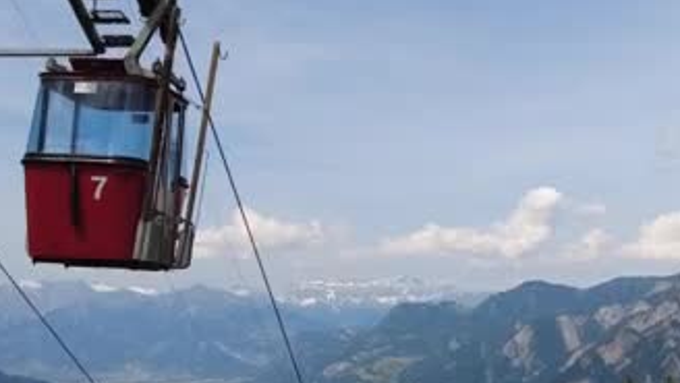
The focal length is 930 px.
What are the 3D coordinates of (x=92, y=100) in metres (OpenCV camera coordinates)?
(-3.13, -1.16, 12.46)

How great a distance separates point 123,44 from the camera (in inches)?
492

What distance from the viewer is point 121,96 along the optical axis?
1237 cm

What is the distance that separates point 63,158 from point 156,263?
1832mm

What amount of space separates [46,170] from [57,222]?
0.76 metres

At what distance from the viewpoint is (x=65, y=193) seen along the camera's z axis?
12078 mm

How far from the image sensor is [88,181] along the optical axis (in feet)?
39.3

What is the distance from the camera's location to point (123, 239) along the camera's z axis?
1172cm

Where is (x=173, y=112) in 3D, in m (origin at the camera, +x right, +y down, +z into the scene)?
(-2.18, -1.04, 12.79)

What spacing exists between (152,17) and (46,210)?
2.71 metres

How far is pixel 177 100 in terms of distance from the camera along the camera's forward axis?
1294cm

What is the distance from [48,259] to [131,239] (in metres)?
1.05

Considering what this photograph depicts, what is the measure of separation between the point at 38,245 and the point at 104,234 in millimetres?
843

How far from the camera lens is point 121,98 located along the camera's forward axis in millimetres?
12371

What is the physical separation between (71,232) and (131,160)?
1132 millimetres

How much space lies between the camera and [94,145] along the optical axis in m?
12.2

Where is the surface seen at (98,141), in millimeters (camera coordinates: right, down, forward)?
(-2993, -616, 12190)

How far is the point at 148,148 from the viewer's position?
12142 mm
